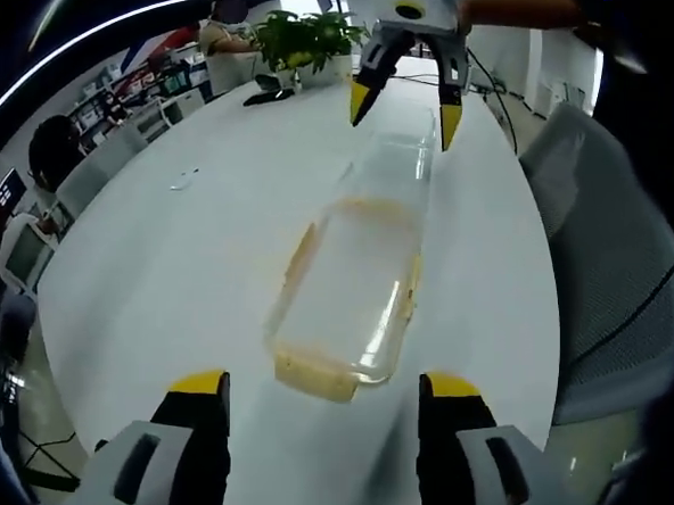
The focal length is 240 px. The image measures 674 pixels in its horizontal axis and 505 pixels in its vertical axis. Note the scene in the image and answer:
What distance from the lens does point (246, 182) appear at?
336 millimetres

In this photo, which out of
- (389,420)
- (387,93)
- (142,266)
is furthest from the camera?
(387,93)

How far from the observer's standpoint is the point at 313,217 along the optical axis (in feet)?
0.885

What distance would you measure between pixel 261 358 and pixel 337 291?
87 millimetres

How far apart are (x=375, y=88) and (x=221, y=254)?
0.245 meters

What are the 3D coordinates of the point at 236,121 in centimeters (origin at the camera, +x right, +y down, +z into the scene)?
(-27.8, -37.6, 56.5)

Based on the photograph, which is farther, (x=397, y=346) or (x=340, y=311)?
(x=340, y=311)

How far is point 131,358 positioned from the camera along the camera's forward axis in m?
0.175

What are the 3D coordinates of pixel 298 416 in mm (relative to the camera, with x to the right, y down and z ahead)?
(-27, 121, 146)

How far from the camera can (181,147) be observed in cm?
53.0

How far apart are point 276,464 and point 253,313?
13.4 cm

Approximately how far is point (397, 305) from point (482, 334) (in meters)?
0.081

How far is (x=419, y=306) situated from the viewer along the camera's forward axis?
0.193 meters

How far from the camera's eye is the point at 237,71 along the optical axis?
116.3cm

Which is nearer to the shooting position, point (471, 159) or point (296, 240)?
point (296, 240)

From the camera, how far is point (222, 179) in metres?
0.356

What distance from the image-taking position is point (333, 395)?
15.4cm
